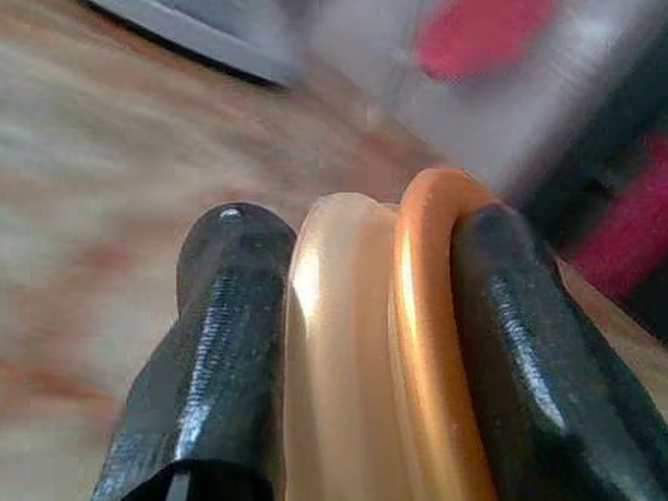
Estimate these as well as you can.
How far back from the lens is point x=632, y=196 in millimetres? No need to be exact. Number only. Answer: 757
If I drew a straight line from point x=560, y=137 to point x=273, y=277, how long would it be in millimetres? No need to be exact. Number only. Answer: 850
Report the point-to-point distance between point x=632, y=196 and point x=21, y=245. Give it in millimetres. No need to be exact. Number only. Answer: 705
Say whether point x=560, y=137 is located less than 550 mm from the camera that shot this. Answer: No
Compared with point x=21, y=245, is point x=238, y=146 farther from the camera? Answer: Yes
Between point x=41, y=252 and point x=428, y=109, what's the distance in millimetres? No need to be exact. Number only. Answer: 691
Range to point x=428, y=109 in millimetres? No need to be exact. Number only. Answer: 881
Compare the depth of point x=41, y=252 and point x=273, y=277. Which is farther? Answer: point x=41, y=252
